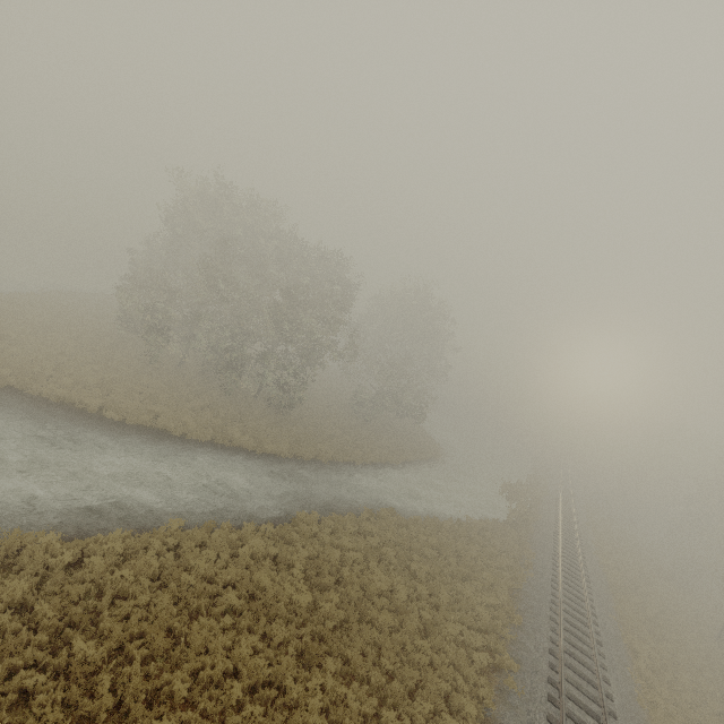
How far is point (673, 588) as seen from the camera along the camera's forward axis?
32.7m

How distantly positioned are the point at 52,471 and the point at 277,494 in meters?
9.86

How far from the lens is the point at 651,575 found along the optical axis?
3294 cm

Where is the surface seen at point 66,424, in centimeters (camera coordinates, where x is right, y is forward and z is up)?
(-1433, 1753, -304)

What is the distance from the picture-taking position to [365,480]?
27.1 m

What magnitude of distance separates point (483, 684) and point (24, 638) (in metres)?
14.0

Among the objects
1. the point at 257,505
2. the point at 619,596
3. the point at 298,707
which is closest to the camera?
the point at 298,707

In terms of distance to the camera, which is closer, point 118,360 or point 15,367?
point 15,367

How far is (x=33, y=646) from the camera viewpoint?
840 centimetres

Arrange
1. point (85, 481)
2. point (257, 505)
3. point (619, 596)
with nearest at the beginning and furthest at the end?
point (85, 481) < point (257, 505) < point (619, 596)

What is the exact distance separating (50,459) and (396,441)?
29615mm

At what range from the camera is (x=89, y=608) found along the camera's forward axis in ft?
32.4

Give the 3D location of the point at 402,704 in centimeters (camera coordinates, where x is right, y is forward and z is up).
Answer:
(119, 1076, -1017)

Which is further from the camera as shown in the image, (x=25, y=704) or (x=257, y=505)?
(x=257, y=505)

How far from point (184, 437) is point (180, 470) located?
11.4ft

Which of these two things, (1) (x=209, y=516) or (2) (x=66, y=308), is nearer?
(1) (x=209, y=516)

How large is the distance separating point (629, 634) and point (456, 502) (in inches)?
513

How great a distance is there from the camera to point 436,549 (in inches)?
845

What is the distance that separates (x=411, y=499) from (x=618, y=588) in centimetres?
1612

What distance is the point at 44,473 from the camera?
14.2m
